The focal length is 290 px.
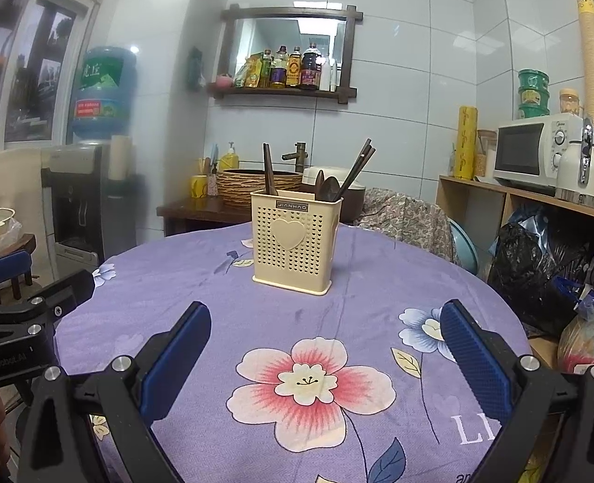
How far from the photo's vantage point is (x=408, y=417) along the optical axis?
218 mm

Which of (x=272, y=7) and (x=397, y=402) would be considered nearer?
(x=397, y=402)

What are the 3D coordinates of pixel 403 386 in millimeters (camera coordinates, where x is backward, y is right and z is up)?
(-262, 108, -156)

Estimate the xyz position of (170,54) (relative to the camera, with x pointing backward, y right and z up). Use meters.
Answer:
(-0.950, -0.570, 0.781)

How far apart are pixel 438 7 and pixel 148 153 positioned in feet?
5.676

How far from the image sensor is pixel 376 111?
4.310 feet

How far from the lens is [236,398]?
0.796 feet

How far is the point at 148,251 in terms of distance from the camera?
579mm

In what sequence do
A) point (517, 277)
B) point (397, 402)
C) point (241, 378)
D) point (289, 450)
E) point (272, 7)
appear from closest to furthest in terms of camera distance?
point (289, 450), point (397, 402), point (241, 378), point (517, 277), point (272, 7)

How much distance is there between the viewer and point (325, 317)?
0.399m

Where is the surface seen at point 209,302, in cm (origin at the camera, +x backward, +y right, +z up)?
(-41.3, -13.3, -9.2)

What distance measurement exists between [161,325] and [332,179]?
340 millimetres

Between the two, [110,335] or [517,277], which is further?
[517,277]

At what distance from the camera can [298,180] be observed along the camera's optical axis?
1126 mm

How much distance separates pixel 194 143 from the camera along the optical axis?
4.327ft

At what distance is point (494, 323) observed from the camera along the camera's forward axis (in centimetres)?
35.9

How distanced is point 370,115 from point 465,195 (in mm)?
671

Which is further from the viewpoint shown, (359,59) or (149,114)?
(359,59)

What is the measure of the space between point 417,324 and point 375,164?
1160 millimetres

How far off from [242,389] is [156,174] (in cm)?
109.5

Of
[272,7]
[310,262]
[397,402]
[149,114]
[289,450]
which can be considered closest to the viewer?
[289,450]

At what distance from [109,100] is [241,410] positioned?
1164mm

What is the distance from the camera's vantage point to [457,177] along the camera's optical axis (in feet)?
3.880
